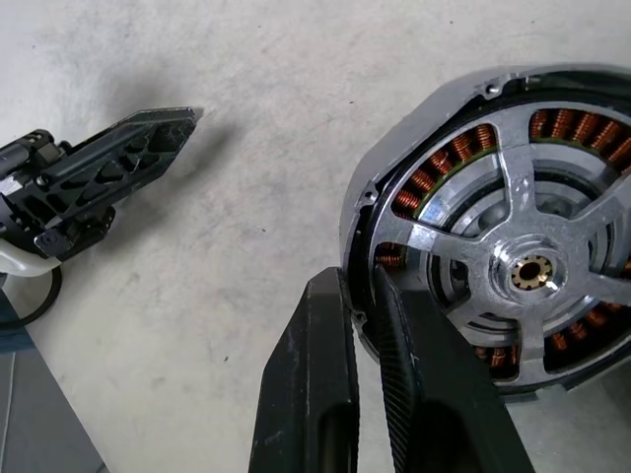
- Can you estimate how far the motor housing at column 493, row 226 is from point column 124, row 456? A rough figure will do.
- They're about 24 cm apart.
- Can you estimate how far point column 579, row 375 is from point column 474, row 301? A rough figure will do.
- They're about 3 cm apart.
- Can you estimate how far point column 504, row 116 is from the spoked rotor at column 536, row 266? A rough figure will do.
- They're about 4 cm apart.
